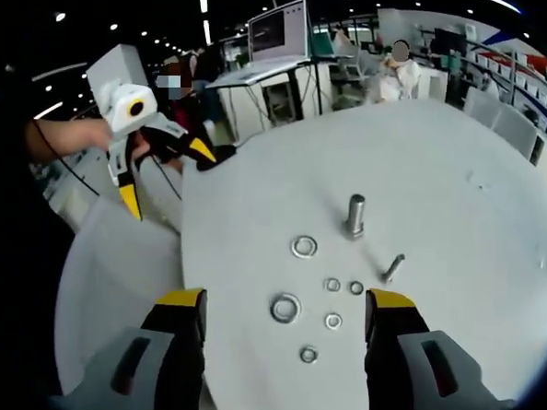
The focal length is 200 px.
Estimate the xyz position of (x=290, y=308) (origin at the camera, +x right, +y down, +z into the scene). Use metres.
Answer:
(0.019, 0.119, 0.204)

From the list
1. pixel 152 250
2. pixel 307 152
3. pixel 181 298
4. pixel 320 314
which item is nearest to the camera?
pixel 181 298

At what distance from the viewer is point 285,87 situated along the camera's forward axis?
90.57 inches

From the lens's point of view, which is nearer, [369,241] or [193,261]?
[369,241]

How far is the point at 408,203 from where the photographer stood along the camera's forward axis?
0.881ft

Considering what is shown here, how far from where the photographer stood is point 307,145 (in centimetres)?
44.5

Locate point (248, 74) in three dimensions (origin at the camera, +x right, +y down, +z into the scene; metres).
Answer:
(-0.082, -0.417, 0.521)

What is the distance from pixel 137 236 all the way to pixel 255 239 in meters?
0.190

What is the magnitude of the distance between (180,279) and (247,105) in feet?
5.979

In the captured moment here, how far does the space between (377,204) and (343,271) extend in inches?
5.16

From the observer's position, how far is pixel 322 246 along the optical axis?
0.254 m

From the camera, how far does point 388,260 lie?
21.5 cm

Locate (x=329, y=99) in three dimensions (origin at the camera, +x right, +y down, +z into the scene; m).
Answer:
(0.659, -1.267, 2.031)

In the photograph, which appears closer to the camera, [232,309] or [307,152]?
[232,309]

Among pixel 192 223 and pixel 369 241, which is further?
pixel 192 223

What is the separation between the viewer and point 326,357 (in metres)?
0.154

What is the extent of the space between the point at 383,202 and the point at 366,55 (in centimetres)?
322.7

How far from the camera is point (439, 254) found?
194mm

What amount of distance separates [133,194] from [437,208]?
17.92 inches

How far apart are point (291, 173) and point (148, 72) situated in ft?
14.475

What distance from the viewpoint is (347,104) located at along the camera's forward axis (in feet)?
7.661

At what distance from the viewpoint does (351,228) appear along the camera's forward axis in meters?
0.238

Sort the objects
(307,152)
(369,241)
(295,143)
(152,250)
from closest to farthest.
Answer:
1. (369,241)
2. (152,250)
3. (307,152)
4. (295,143)
